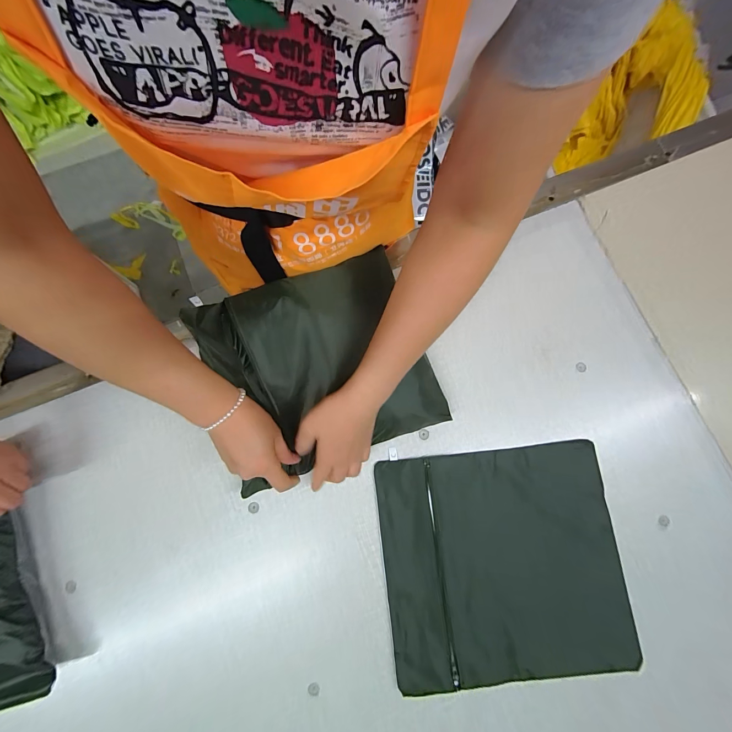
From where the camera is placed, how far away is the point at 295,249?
1.176ft

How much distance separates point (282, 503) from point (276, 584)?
9.6 cm

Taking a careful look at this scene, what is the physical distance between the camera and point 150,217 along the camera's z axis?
138.0 centimetres

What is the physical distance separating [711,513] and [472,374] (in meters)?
0.355

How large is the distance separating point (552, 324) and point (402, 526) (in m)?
0.355

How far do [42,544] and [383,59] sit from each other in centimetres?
62.0

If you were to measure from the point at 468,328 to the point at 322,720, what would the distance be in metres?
0.524

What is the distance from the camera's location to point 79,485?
0.417m

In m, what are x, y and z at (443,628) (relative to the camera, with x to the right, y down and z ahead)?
(0.097, 0.328, 0.393)

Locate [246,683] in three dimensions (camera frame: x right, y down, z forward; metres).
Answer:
(-0.146, 0.385, 0.382)

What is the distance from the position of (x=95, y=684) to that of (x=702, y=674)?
0.738m

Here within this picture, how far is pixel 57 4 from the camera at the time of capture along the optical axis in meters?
0.124

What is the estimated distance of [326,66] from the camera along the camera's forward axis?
0.507 feet

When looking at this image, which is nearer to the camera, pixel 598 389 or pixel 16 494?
pixel 16 494

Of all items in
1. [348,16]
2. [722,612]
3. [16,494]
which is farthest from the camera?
[722,612]

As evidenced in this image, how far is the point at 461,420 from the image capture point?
43.5cm

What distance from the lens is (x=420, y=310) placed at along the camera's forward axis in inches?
11.47

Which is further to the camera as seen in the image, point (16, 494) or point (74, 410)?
point (74, 410)

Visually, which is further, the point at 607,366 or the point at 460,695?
the point at 607,366

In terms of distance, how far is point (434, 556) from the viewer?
15.99 inches

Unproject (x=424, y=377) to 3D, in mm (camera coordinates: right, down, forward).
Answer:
(76, 15, 409)

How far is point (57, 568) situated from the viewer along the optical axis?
1.319 ft

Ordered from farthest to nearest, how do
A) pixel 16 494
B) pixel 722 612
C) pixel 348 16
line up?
pixel 722 612 > pixel 16 494 > pixel 348 16
